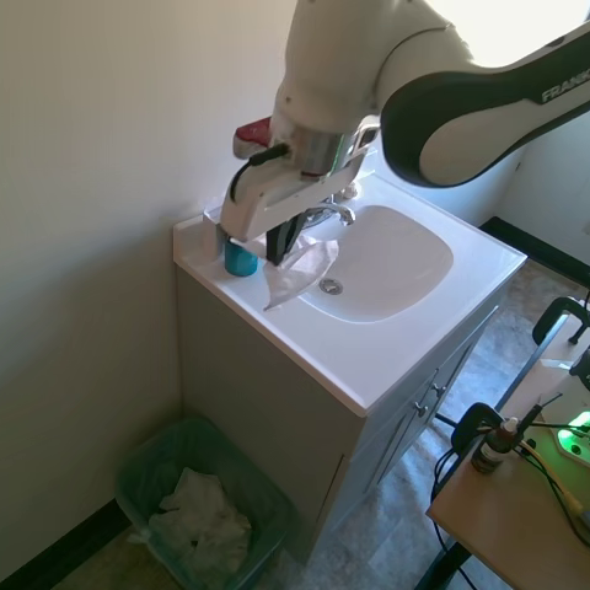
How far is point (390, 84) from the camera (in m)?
0.405
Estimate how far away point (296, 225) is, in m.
0.596
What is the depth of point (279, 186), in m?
0.486
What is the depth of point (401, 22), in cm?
40.1
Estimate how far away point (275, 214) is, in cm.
52.1
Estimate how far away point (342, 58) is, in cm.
39.7
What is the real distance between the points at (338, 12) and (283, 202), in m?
0.191
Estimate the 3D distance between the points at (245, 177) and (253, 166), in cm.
1.3
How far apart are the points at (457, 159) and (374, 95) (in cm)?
12.2
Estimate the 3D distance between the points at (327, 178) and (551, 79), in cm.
25.6
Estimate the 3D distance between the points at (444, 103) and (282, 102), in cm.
16.4
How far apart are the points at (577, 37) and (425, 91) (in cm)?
11.0
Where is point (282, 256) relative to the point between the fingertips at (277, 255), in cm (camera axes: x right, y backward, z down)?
0.7, 1.5, 0.3
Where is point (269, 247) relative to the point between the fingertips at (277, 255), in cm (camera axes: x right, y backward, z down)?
-0.9, 1.5, -0.8
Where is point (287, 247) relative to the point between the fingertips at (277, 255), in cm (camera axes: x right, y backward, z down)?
1.4, 2.1, -0.8
